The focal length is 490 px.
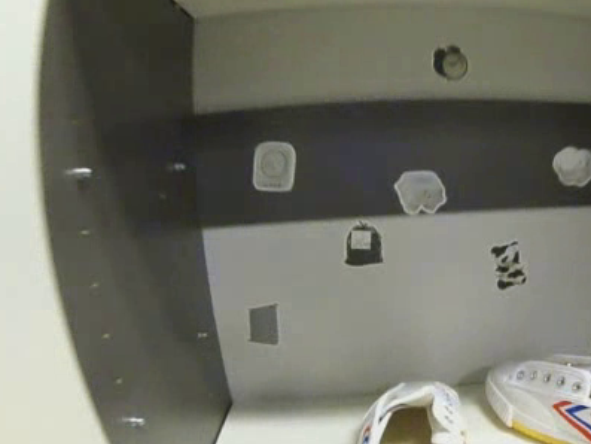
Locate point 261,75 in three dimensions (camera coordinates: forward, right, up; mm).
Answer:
(436, -37, 158)

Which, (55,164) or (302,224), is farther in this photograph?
(302,224)

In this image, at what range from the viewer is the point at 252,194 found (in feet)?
1.479

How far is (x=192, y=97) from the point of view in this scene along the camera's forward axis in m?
0.436

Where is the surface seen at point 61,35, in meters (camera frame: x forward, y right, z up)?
(0.189, -0.113, 0.099)

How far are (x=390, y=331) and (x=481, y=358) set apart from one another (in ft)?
0.339

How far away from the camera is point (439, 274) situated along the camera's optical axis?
0.438 m

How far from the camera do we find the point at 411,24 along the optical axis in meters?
0.411

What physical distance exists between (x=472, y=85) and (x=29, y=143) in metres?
0.383

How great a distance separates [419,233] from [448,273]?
0.177 feet

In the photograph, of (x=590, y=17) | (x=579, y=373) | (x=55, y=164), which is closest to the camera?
(x=55, y=164)

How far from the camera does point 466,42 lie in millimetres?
406

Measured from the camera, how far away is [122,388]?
0.239 metres

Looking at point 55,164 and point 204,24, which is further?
point 204,24

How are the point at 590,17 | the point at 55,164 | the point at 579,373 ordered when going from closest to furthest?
the point at 55,164 < the point at 579,373 < the point at 590,17

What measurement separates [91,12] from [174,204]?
19.6cm

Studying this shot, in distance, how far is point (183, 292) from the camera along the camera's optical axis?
0.382 m

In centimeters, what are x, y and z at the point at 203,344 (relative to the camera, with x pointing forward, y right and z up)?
(41.5, -8.7, -12.4)

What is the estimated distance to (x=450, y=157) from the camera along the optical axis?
1.386 feet

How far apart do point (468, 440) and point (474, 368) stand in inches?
4.40

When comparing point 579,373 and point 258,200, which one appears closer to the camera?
point 579,373

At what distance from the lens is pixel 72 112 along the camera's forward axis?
0.210m

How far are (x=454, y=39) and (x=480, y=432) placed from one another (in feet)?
1.368
